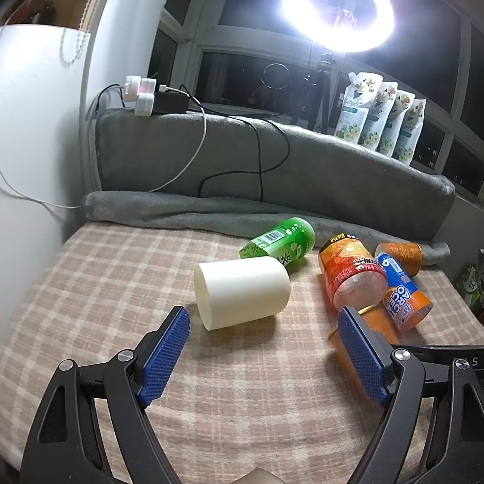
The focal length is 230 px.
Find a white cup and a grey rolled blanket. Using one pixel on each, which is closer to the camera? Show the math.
White cup: pixel (242, 292), depth ≈ 22.2 cm
Grey rolled blanket: pixel (201, 212), depth ≈ 39.5 cm
Comparison: 22.2 < 39.5
Closer: white cup
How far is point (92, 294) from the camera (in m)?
0.232
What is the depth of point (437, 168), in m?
1.132
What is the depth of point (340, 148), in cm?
37.7
